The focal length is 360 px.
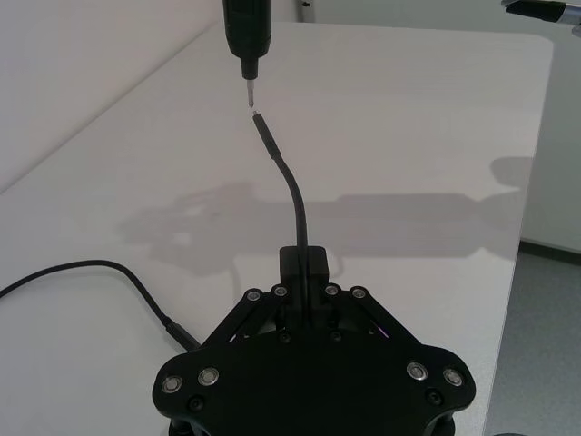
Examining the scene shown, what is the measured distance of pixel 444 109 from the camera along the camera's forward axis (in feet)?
1.251

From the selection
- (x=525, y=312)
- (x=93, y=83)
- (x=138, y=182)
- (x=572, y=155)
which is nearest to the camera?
(x=138, y=182)

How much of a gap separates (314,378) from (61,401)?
0.699 feet

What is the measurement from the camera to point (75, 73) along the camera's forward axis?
17.66 inches

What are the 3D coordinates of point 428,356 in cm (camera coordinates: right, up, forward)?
(4.0, -4.0, 10.3)

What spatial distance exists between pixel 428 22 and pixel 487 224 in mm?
676

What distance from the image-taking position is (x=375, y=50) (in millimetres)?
496

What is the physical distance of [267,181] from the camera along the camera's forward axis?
34.7 centimetres

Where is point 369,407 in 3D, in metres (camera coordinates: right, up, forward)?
(0.020, -0.047, 0.089)

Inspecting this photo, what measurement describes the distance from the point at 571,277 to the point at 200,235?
124.2 cm

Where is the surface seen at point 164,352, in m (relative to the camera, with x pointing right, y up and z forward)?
(-0.085, -0.091, 0.242)

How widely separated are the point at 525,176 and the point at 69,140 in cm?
50.3

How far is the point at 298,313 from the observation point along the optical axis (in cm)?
13.9

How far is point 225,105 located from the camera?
0.456m

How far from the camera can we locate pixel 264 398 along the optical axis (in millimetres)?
92

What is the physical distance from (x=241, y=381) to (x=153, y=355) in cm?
17.2

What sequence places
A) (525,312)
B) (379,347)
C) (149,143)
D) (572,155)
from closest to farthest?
(379,347), (149,143), (572,155), (525,312)

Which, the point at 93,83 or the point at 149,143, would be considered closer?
the point at 149,143

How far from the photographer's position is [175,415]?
8.9 cm

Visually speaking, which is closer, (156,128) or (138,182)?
(138,182)

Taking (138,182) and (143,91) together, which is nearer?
(138,182)

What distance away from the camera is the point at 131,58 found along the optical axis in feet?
1.719
